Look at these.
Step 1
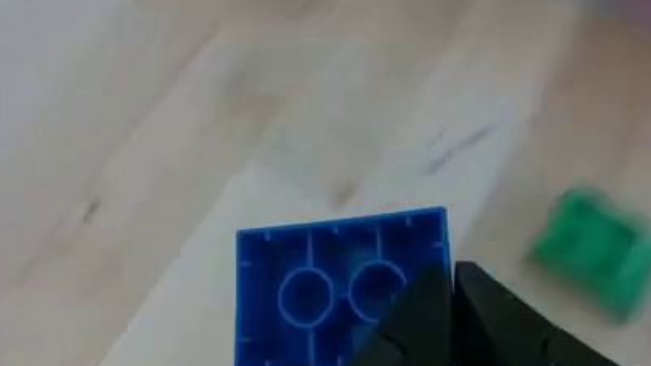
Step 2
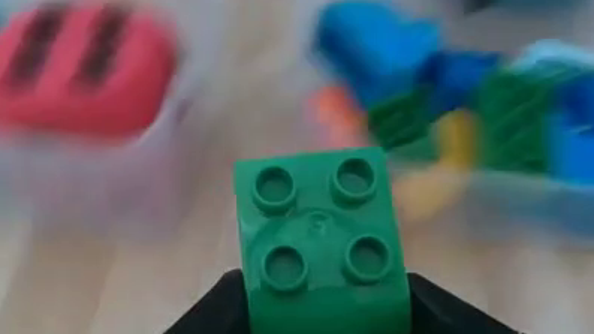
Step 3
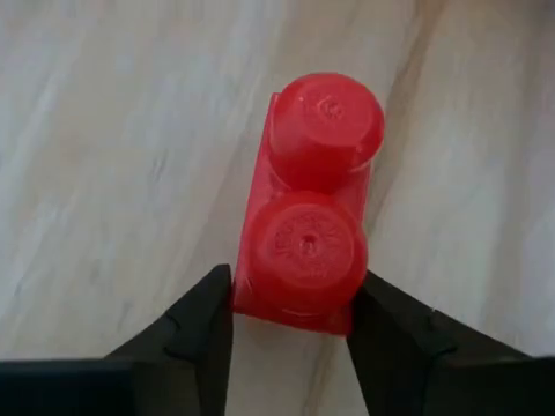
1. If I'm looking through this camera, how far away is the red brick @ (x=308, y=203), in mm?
82 mm
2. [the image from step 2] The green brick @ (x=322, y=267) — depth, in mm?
92 mm
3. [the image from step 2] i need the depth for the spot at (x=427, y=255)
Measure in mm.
253 mm
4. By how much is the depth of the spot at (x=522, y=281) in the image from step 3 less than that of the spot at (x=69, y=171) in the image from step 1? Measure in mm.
94 mm
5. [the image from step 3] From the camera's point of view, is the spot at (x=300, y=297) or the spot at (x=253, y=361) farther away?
the spot at (x=253, y=361)
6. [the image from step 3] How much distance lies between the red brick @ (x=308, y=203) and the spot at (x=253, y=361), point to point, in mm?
57 mm
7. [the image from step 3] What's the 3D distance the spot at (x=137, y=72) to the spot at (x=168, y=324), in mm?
103 mm
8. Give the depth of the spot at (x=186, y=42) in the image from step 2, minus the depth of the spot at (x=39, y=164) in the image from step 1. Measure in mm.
127 mm
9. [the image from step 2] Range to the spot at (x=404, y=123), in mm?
240 mm
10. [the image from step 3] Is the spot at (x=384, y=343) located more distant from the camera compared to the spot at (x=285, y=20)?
no
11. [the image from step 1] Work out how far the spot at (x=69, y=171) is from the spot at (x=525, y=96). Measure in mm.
190 mm
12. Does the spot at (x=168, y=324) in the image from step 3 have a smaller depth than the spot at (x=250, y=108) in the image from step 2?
yes
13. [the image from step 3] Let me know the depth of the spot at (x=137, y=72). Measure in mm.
134 mm
